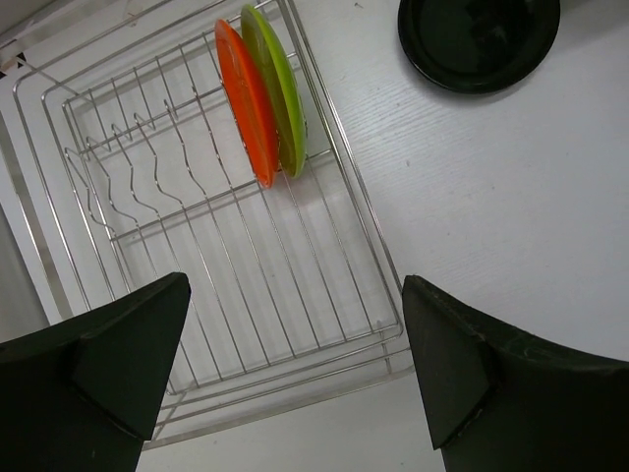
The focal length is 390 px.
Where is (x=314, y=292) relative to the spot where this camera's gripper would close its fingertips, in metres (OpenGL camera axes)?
(0.013, -0.042, -0.285)

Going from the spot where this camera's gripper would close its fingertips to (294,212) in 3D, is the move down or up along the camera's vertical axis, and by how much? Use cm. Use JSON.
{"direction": "up", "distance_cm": 4.7}

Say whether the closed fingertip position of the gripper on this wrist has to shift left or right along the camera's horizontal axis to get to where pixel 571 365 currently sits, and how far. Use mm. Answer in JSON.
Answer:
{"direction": "right", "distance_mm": 48}

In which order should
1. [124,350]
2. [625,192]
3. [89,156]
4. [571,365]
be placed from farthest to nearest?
[89,156] > [625,192] > [124,350] > [571,365]

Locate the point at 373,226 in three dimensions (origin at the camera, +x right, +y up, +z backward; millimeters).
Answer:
(73, 14, -419)

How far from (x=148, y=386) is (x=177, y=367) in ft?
1.267

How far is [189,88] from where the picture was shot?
44.6cm

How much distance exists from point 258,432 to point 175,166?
1.080 ft

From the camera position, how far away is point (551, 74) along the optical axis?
38.0 cm

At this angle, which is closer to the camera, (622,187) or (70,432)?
(70,432)

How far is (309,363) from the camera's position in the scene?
0.439 metres

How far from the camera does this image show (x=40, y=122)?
0.481 meters

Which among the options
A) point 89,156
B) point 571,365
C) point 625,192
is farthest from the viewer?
point 89,156

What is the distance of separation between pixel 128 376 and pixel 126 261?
1.341ft

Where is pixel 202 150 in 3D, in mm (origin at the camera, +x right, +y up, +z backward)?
(-121, 103, -447)

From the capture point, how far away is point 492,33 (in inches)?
15.07

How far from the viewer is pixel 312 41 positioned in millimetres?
419

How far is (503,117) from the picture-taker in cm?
39.1

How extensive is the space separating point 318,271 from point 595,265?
0.921 feet

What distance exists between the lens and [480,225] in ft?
1.314

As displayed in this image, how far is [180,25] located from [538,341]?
491 millimetres

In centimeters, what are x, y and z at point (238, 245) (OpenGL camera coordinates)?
(-7.9, -0.7, -44.6)

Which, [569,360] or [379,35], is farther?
[379,35]

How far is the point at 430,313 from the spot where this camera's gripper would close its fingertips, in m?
0.055

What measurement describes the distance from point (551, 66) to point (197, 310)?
461 millimetres

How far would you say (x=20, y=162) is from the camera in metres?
0.490
